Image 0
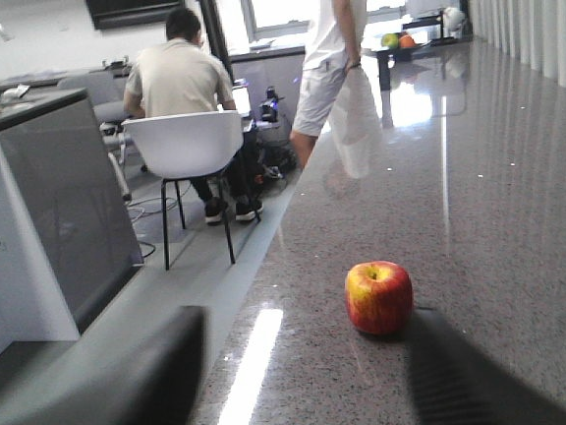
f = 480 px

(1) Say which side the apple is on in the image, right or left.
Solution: right
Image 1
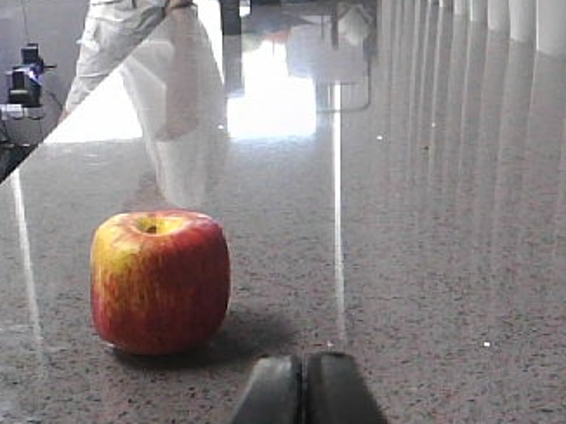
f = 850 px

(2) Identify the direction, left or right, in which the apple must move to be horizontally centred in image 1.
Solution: right
